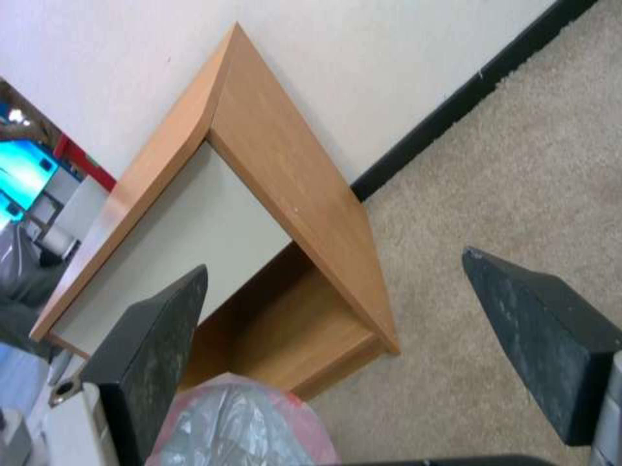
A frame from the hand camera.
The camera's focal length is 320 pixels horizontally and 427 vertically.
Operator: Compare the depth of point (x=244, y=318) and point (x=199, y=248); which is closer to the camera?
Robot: point (x=199, y=248)
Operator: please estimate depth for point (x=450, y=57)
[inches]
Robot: 26.5 inches
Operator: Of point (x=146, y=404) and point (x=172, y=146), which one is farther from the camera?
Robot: point (x=172, y=146)
